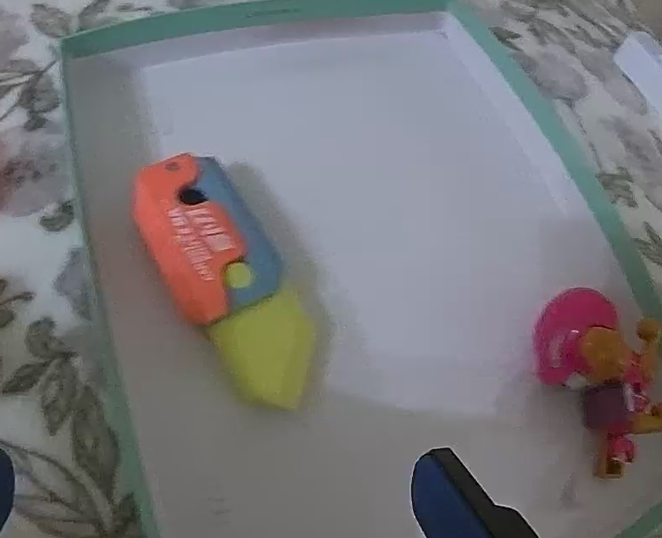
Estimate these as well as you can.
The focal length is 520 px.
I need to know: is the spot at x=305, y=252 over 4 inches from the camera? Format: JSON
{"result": true}

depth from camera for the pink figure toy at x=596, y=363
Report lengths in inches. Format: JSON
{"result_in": 7.0}

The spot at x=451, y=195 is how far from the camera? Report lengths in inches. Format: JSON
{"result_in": 9.5}

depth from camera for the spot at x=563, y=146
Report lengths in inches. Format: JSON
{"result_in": 9.6}

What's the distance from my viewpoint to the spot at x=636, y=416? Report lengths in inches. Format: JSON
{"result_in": 7.1}

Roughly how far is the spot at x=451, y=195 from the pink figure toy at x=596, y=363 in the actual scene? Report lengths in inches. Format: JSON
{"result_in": 4.1}

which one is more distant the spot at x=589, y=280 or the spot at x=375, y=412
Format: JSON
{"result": "spot at x=589, y=280"}

